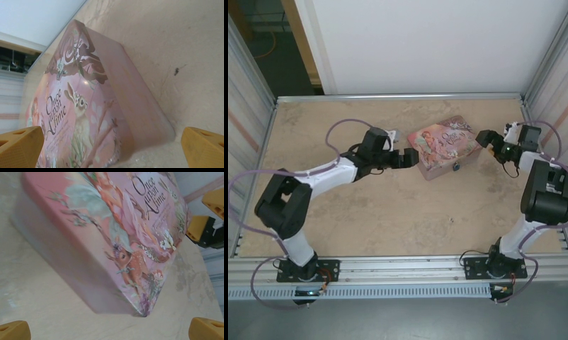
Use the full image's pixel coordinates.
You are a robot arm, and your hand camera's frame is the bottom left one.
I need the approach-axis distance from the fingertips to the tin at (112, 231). 91 millimetres ahead.
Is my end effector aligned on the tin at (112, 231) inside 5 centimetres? yep
